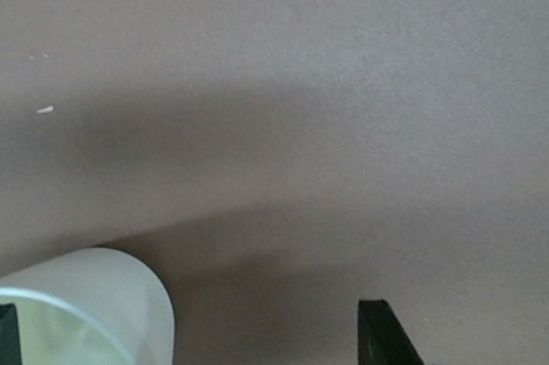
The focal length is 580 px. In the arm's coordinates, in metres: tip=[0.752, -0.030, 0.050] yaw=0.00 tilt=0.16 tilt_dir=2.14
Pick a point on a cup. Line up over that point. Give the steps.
Cup: at (95, 312)
Spot straight below the gripper: (209, 261)
Error right in the picture ≈ -0.022 m
Error up in the picture ≈ 0.005 m, ignoring height (the point only appears below the landing spot because of the viewpoint)
Picture right, in the arm's axes = (cos(yaw), sin(yaw)) = (cos(0.00), sin(0.00)) = (1.000, 0.000)
Picture up, in the arm's axes = (-sin(yaw), cos(yaw)) = (0.000, 1.000)
Move = error right × picture right + error up × picture up = -0.022 × (1.000, 0.000) + 0.005 × (0.000, 1.000) = (-0.022, 0.005) m
New position = tip + move = (0.752, -0.030) + (-0.022, 0.005) = (0.730, -0.025) m
Length of the move = √((-0.022)² + 0.005²) = 0.023 m
Lined up before moving (within 0.02 m)? 0.023 ≥ 0.02, so no
